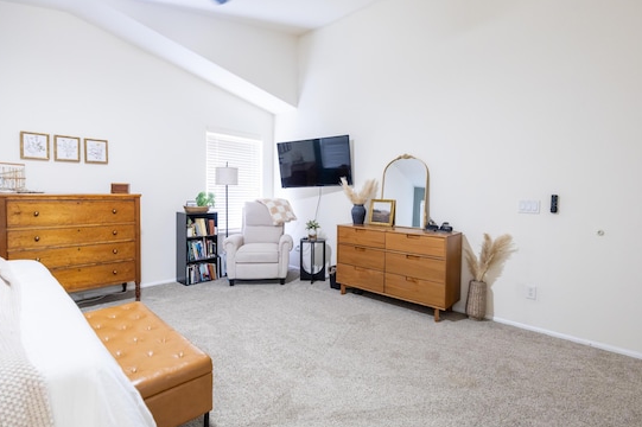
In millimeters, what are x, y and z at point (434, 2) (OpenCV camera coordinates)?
(1205, -2213, 3486)

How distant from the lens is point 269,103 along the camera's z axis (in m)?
5.16

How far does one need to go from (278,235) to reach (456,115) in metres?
2.71

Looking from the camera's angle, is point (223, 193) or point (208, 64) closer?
point (208, 64)

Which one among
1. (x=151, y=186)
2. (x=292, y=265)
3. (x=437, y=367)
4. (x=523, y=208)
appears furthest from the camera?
(x=292, y=265)

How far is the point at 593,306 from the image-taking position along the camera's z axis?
2.61m

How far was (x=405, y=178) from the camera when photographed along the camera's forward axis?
3832 mm

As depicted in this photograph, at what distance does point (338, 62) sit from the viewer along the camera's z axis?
451 cm

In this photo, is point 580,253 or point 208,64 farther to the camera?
point 208,64

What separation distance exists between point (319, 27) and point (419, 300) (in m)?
3.85

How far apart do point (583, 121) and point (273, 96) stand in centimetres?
370

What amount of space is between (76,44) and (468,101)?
4157mm

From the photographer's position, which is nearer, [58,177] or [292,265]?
[58,177]

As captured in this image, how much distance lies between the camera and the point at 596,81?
8.32ft

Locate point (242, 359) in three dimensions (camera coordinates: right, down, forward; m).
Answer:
(-0.55, 1.05, 2.48)

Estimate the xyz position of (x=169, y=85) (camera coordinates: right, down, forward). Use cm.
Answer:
(-191, -163, 446)

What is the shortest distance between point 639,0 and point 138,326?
404 centimetres

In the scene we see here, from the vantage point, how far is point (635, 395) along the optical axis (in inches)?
77.2

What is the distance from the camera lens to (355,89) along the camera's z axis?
4.33m

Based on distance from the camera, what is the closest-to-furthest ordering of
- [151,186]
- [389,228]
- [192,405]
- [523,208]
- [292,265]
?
[192,405] < [523,208] < [389,228] < [151,186] < [292,265]

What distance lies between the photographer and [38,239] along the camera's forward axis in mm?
3213

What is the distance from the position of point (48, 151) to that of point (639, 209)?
212 inches

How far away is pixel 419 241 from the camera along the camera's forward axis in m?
3.23
